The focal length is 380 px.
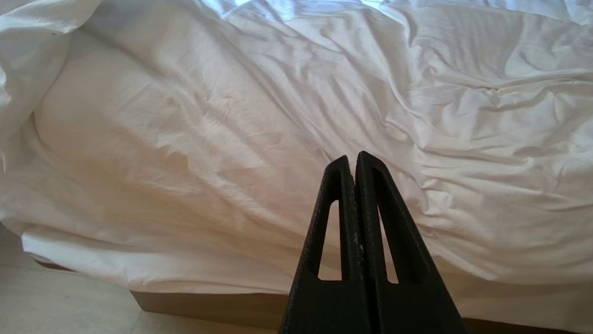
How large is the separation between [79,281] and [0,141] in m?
0.618

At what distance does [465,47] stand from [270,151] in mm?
324

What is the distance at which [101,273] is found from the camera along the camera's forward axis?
0.612 metres

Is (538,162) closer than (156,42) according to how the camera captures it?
Yes

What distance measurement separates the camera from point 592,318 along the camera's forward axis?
18.19 inches

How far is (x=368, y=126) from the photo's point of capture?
417 millimetres

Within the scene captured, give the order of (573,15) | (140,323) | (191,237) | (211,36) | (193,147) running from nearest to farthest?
(193,147) → (211,36) → (191,237) → (573,15) → (140,323)

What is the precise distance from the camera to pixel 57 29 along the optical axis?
42.9 centimetres

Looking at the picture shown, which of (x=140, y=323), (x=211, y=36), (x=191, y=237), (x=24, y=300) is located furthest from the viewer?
(x=24, y=300)

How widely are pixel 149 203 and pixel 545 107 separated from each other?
1.545 ft

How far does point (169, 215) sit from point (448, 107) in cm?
35.8

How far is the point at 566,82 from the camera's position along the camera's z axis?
426 mm

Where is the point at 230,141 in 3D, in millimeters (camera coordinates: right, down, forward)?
(-71, -26, 416)

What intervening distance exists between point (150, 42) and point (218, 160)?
0.178m

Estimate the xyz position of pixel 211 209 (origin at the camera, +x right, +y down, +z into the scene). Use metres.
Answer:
(-0.099, 0.051, 0.448)

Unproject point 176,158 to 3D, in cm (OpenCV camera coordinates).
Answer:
(-13.4, -0.9, 43.2)

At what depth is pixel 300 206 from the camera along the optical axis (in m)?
0.400

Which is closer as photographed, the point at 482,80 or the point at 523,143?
the point at 523,143

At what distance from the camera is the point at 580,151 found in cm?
36.0

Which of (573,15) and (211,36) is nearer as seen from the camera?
(211,36)

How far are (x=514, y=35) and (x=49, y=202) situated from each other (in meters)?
0.749

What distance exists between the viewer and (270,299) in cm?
72.1

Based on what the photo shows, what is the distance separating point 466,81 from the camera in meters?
0.455
